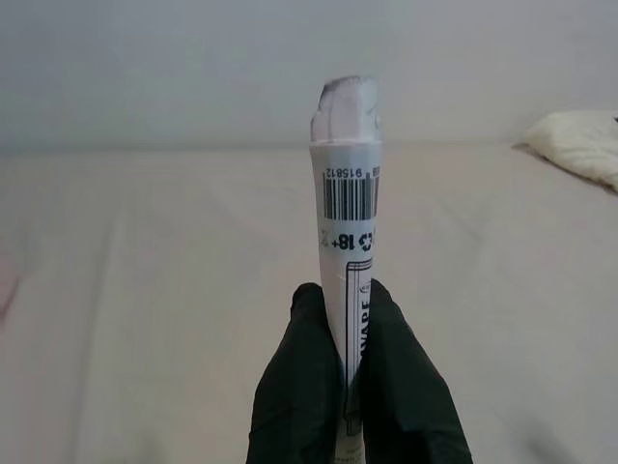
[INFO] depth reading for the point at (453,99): 34.0 inches
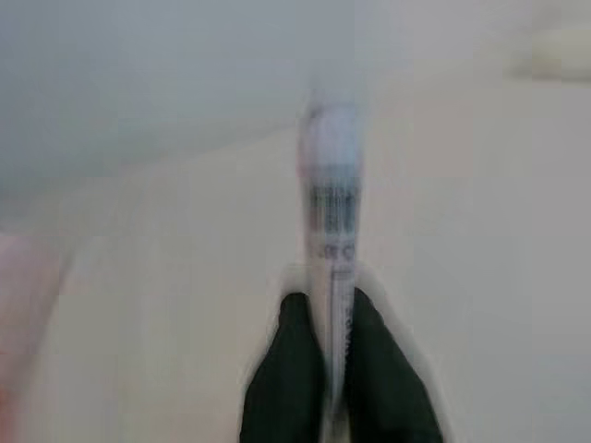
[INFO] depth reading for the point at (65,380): 13.2 inches
